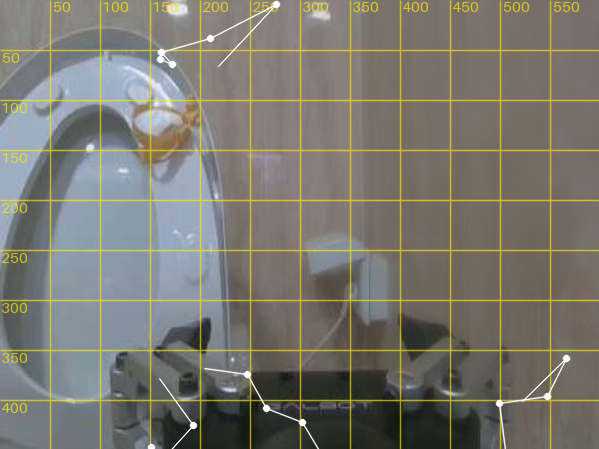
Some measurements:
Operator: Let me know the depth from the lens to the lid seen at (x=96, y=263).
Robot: 556 millimeters
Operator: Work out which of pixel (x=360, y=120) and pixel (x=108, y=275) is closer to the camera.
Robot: Pixel (x=108, y=275)
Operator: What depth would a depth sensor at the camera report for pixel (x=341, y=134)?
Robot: 861 millimeters
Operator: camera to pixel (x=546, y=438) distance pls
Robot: 371 millimeters
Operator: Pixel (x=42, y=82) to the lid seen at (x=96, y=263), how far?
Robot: 219 millimeters
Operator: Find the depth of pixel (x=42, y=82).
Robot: 567 millimeters
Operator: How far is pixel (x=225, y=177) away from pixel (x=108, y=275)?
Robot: 324 millimeters
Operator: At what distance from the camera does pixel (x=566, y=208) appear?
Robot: 337 millimeters
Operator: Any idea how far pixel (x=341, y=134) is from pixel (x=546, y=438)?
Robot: 589 millimeters
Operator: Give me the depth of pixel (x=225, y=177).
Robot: 829 millimeters
